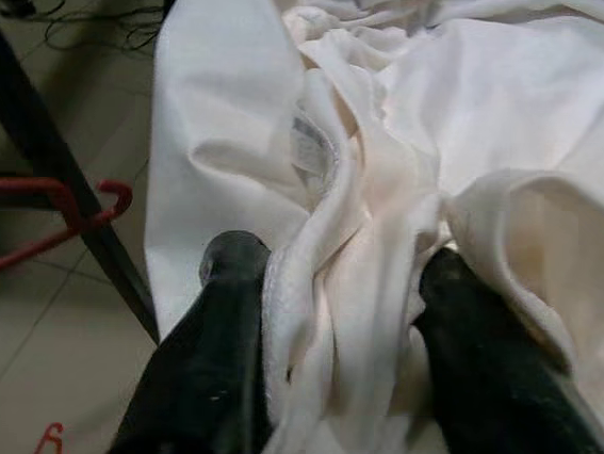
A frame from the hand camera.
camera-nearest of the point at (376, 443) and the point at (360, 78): The point at (376, 443).
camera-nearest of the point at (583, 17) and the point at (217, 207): The point at (217, 207).
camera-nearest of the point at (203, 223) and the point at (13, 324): The point at (203, 223).
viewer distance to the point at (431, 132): 5 inches.
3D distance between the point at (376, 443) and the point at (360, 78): 4 inches.
